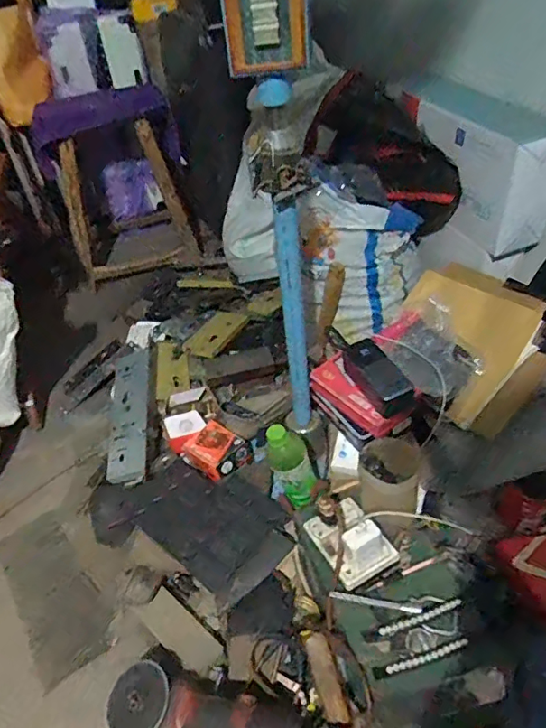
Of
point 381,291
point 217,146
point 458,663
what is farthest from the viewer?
point 217,146

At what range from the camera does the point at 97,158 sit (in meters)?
1.42

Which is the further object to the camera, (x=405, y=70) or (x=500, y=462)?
(x=405, y=70)

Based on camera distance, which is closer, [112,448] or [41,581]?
[41,581]

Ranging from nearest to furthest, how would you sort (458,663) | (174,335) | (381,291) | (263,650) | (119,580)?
(458,663)
(263,650)
(119,580)
(381,291)
(174,335)

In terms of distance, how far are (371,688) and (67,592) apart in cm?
50.8

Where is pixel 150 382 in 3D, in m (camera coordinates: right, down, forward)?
(-0.252, 0.039, 1.065)

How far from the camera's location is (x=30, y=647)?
0.77 meters

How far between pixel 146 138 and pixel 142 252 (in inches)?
12.47

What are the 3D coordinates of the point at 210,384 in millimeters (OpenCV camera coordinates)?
(-129, 43, 1073)

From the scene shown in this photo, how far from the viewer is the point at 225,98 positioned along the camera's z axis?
4.101 feet

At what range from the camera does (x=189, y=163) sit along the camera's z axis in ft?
4.52

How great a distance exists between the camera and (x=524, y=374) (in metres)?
0.75

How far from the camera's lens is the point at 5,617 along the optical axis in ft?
2.65

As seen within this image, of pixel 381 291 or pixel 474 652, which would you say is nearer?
pixel 474 652

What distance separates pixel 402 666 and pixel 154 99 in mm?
1330

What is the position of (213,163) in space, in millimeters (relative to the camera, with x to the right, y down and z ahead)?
(-157, -523, 1381)

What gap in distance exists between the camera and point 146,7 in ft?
4.08

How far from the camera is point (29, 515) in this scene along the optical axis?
941mm

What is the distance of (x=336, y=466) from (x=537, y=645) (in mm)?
341

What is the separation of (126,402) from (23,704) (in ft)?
1.73

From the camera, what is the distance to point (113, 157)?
4.701ft

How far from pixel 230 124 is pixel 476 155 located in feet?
2.26
